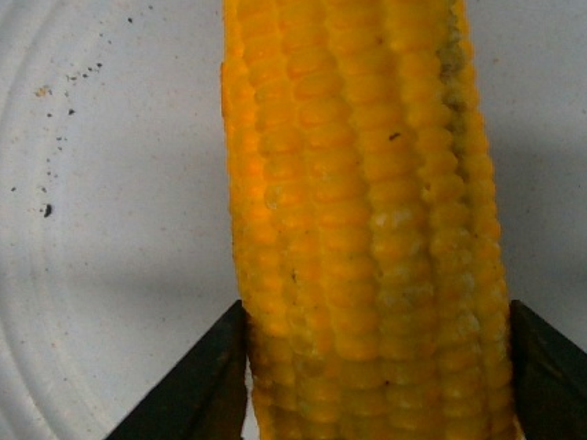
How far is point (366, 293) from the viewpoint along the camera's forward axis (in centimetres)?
7.6

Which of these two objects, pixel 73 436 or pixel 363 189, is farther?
pixel 73 436

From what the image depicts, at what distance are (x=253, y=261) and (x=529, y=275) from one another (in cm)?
7.6

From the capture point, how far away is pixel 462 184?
77 millimetres

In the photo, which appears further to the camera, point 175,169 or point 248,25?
point 175,169

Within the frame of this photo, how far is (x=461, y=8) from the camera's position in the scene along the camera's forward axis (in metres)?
0.080

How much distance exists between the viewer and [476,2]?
120mm

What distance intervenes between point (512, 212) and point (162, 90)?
8.5 centimetres

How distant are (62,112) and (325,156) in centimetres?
7.7

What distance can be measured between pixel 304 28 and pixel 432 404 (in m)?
0.056

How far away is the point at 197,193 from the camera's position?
0.126 meters

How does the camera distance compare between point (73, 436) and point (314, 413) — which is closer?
point (314, 413)

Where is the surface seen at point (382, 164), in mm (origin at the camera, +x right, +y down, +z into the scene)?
(12, -8, 74)

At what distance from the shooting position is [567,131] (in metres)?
0.121

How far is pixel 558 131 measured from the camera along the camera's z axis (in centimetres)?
12.1

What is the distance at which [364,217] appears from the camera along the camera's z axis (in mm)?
75

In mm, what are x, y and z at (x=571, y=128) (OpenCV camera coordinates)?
(64, -21, 121)

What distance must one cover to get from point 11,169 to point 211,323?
0.057 metres

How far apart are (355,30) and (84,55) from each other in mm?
74

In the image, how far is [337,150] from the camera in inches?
2.94

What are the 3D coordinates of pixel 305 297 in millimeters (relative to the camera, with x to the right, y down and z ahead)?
(2, 11, 80)
